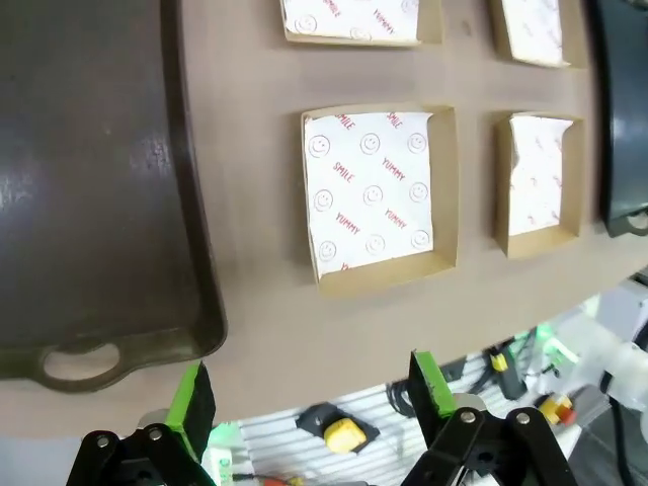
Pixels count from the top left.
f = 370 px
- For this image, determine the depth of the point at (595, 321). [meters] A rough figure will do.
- Around 0.62 meters
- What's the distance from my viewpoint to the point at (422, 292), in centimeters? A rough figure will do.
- Around 35 centimeters
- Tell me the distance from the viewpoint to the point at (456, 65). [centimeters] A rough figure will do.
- Around 30 centimeters
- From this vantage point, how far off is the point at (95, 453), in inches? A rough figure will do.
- Around 3 inches
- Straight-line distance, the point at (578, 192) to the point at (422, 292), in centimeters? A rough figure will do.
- Around 24 centimeters
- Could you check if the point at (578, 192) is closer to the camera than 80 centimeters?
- Yes
